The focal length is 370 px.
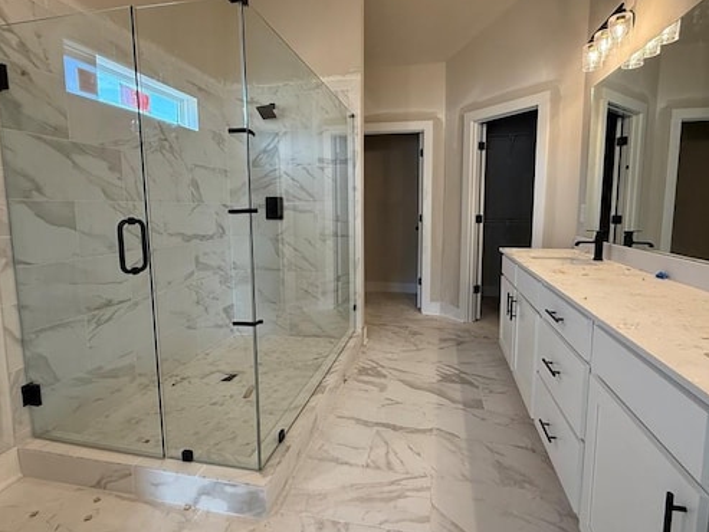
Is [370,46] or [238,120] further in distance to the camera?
[370,46]

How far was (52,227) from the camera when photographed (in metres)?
1.71

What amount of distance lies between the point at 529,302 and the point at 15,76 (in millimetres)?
2432

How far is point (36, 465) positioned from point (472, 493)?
1.76 m

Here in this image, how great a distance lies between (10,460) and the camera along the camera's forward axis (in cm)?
159

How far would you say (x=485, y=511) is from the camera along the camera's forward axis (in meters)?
1.39

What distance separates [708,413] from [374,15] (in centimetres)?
348

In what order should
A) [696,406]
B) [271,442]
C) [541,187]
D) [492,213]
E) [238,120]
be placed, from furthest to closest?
[492,213], [541,187], [238,120], [271,442], [696,406]

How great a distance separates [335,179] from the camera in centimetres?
283

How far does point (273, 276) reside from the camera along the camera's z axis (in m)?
2.62

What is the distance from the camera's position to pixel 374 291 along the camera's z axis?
16.5 feet

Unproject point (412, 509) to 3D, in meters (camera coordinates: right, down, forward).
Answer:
(0.22, 0.89, 1.40)

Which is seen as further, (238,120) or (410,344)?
(410,344)

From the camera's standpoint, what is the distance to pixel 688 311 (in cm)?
107

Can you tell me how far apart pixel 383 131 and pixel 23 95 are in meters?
2.89

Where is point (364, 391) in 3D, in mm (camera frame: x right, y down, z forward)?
(71, 755, 2280)

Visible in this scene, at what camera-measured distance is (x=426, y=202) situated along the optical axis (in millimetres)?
3667

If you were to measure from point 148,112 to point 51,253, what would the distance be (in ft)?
3.11

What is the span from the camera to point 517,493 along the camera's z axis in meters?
1.46

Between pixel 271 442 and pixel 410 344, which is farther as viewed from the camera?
pixel 410 344

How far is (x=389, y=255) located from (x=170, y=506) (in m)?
3.85

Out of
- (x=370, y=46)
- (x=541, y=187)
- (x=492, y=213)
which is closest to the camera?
(x=541, y=187)

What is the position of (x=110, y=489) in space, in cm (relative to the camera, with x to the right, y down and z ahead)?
(-95, 87, 153)
